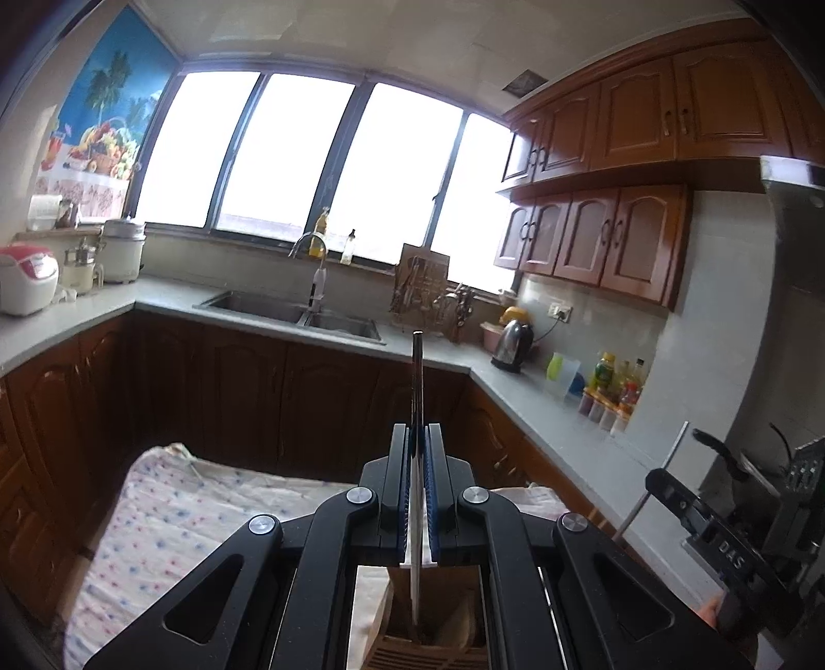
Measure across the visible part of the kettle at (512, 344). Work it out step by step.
Physical span ≈ 14.6 cm
Edges: (499, 339), (528, 351)
Apparent span = √((528 − 499)² + (351 − 339)²) = 31 px
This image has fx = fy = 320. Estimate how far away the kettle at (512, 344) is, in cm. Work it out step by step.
Depth = focal length × physical span ÷ apparent span = 320 × 14.6 ÷ 31 = 150.7 cm
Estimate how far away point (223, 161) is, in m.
1.297
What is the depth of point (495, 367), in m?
1.365
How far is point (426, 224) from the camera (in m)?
1.711
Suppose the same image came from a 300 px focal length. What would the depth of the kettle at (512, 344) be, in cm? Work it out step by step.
Depth = focal length × physical span ÷ apparent span = 300 × 14.6 ÷ 31 = 141.3 cm
